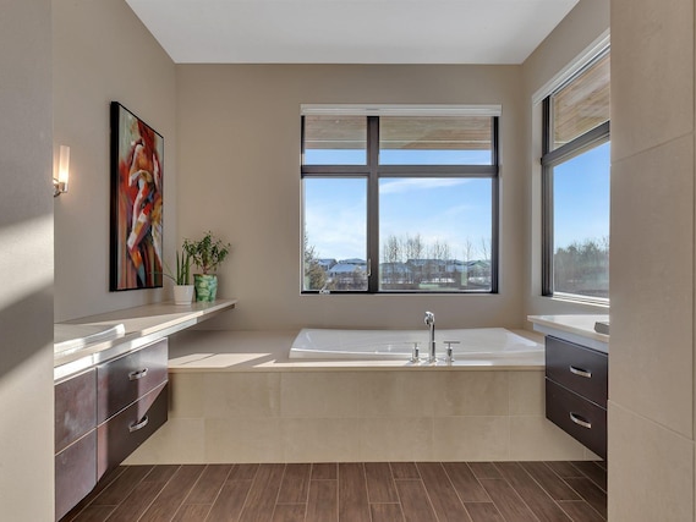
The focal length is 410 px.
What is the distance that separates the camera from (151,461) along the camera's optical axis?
7.22 feet

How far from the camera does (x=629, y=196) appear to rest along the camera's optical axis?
0.56 meters

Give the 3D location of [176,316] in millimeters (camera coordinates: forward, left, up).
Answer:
(2281, 957, -307)

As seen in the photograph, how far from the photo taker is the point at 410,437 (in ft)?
7.35

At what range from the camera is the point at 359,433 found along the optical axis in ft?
7.29

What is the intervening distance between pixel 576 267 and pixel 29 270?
9.83ft

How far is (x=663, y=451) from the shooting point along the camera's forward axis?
0.50m

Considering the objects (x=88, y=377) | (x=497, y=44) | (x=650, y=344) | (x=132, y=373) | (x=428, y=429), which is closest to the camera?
(x=650, y=344)

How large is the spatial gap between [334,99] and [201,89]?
1106mm

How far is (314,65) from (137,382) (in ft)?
9.14

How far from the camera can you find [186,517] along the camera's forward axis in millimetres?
1764

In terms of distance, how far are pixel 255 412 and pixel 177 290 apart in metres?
1.12

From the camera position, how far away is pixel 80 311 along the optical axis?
82.4 inches

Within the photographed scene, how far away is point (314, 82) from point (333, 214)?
3.61 ft

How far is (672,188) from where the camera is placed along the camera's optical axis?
0.49 m

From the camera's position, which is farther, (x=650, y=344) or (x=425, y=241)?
(x=425, y=241)

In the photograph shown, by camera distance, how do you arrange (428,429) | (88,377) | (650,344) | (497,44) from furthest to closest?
(497,44) → (428,429) → (88,377) → (650,344)

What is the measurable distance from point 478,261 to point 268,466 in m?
2.38

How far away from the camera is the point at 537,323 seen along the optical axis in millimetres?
2230

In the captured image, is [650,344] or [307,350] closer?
[650,344]

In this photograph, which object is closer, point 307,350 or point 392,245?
point 307,350

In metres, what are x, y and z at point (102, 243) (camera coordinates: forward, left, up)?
(2.27, 1.37, 0.10)

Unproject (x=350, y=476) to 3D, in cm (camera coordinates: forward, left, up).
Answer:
(209, -1, -109)
